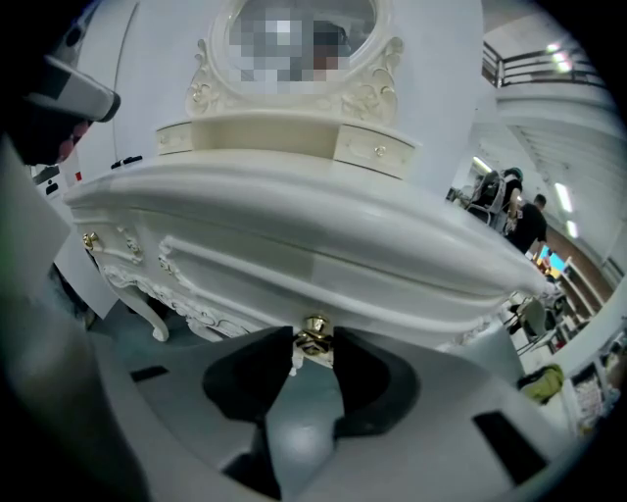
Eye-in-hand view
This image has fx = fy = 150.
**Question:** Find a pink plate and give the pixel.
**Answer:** not in frame

